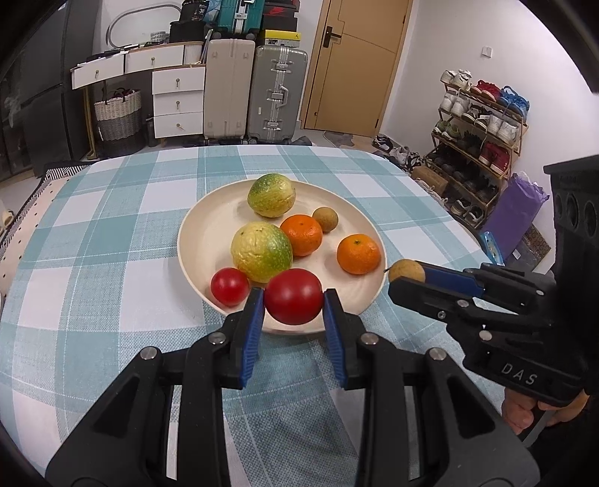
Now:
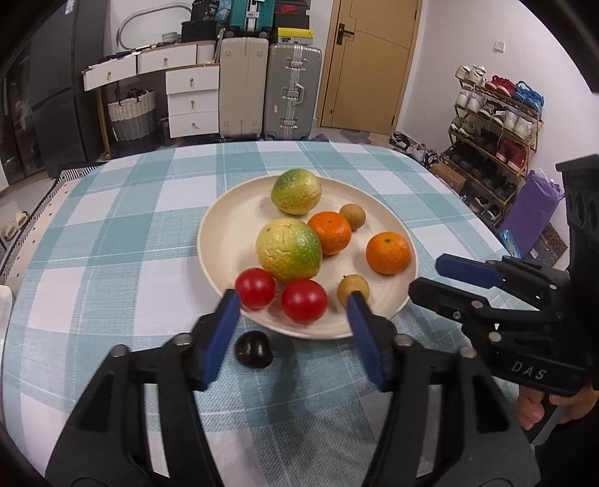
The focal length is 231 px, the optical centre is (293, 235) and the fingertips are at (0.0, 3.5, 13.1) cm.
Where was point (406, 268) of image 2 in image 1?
[375, 269]
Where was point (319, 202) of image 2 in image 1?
[294, 206]
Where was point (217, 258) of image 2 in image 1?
[196, 259]
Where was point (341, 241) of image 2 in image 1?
[313, 243]
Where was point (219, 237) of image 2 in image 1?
[198, 238]
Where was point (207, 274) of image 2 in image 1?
[186, 274]
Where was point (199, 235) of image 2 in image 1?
[179, 237]
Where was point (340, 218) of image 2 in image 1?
[311, 221]
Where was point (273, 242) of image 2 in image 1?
[246, 246]
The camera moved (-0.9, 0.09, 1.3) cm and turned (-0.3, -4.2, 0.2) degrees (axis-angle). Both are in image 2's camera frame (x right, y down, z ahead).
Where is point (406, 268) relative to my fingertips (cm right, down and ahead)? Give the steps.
Match in image 1: (375, 269)
Lens distortion: too large to triangulate
Depth by eye ≈ 20.6 cm
Right of the camera ≈ 11.1 cm
Down from the camera ≈ 3.3 cm
From the fingertips = (right, down, depth) − fingertips = (11.1, 3.3, 20.6) − (0.0, 3.5, 13.1) = (11.1, -0.2, 7.5) cm
Between the fingers? no
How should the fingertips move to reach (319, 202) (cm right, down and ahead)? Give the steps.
Match in image 1: (294, 206)
Lens distortion: small
Corrected for the turn = (294, 206) rotated by (0.3, 4.2, -0.2) degrees = (311, 205)
Disparity in x = 311 − 319 = -8 px, too small to triangulate
Depth by eye ≈ 27.6 cm
Right of the camera = (x − centre x) × depth / focal length = (319 − 293) × 27.6 / 231 = 3.1 cm
Down from the camera = (y − centre y) × depth / focal length = (202 − 235) × 27.6 / 231 = -3.9 cm
From the fingertips = (right, down, depth) − fingertips = (3.1, -3.9, 27.6) − (0.0, 3.5, 13.1) = (3.1, -7.4, 14.5) cm
Between the fingers? no
